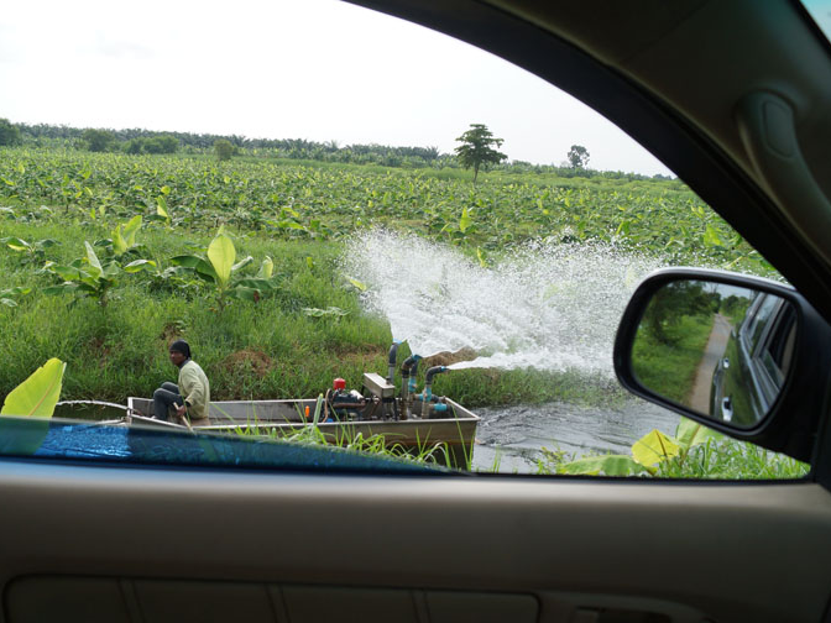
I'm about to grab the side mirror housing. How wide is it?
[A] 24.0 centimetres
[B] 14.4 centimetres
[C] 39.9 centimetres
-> [A]
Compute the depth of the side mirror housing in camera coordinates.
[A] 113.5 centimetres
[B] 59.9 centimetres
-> [A]
